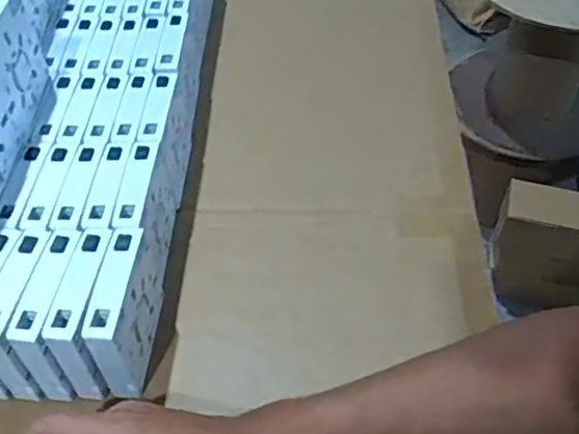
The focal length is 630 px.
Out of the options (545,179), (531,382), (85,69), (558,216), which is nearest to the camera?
(531,382)

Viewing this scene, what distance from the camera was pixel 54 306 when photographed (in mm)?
395

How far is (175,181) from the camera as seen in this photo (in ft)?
1.765

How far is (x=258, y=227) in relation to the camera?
536 mm

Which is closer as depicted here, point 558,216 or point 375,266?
point 375,266

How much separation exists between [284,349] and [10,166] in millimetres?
246

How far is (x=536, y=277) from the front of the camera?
4.104ft

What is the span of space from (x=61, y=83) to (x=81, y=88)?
2.1 centimetres

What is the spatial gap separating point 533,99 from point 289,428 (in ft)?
3.743

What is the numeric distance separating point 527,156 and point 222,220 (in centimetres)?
84.9

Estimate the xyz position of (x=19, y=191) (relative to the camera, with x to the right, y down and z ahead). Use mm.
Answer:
(-198, -19, 455)

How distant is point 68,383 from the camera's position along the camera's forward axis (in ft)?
1.403

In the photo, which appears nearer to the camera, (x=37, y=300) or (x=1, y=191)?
(x=37, y=300)

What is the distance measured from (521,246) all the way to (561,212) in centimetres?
10.7

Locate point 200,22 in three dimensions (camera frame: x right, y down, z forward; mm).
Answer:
(-96, -208, 660)

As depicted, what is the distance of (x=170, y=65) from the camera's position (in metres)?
0.547

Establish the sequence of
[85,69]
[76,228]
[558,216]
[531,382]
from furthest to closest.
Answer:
[558,216], [85,69], [76,228], [531,382]

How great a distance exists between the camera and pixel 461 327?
48.3cm

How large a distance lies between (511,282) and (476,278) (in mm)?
837

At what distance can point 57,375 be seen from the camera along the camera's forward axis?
41.8 centimetres

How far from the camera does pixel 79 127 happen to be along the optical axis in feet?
1.643

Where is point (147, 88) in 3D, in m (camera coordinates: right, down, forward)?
(-0.121, -0.109, 0.527)

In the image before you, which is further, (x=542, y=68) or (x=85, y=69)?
(x=542, y=68)
